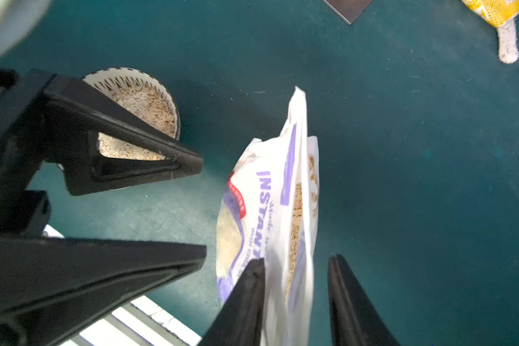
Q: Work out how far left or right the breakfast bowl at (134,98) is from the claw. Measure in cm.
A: About 16.4 centimetres to the left, I think.
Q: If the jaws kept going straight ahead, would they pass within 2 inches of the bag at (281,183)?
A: Yes
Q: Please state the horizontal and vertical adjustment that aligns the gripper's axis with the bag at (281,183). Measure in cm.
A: Shift 0.4 centimetres to the left and 2.9 centimetres up.
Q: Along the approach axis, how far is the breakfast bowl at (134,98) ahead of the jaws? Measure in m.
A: Looks like 0.166 metres.
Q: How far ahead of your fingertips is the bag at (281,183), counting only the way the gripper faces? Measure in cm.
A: Close to 2.4 centimetres.
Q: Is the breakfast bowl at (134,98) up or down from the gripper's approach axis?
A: Shift up.
